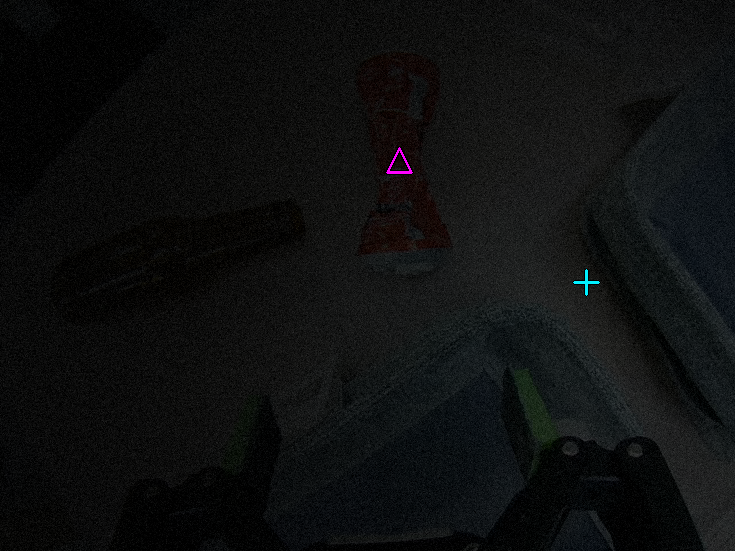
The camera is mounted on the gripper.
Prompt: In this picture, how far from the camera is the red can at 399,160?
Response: I'd say 0.211 m.

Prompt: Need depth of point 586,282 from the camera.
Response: 0.232 m.

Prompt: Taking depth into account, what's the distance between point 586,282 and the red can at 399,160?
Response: approx 0.136 m

